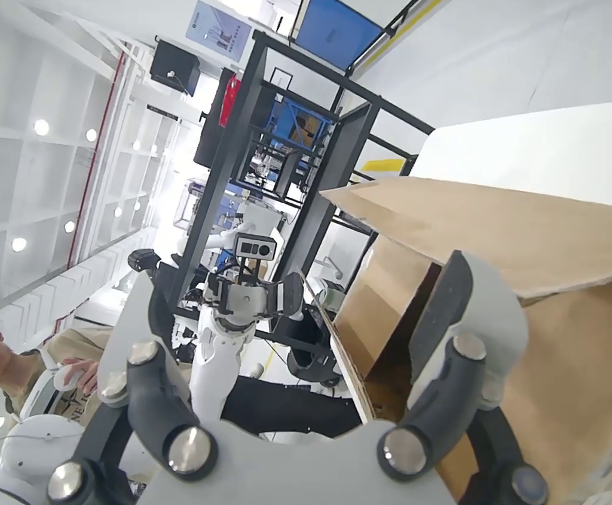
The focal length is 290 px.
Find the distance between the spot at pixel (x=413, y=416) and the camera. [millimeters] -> 66 millimeters
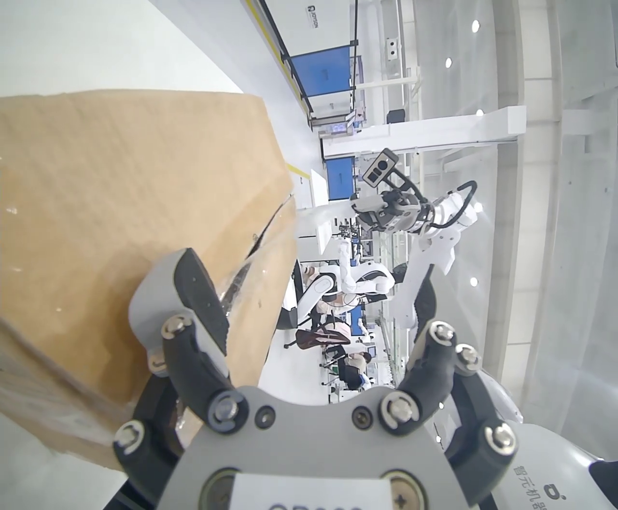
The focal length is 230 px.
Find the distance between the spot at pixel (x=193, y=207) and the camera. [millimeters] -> 135 millimeters
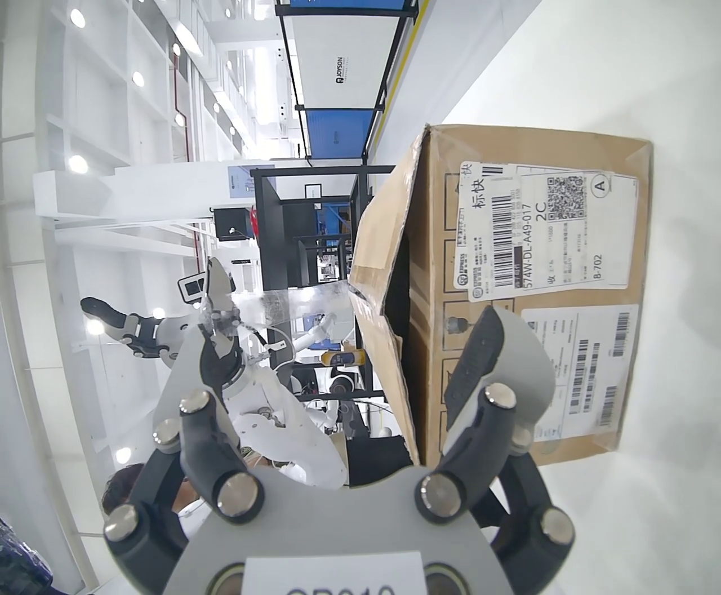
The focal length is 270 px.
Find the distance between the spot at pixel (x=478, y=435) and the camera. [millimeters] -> 66 millimeters
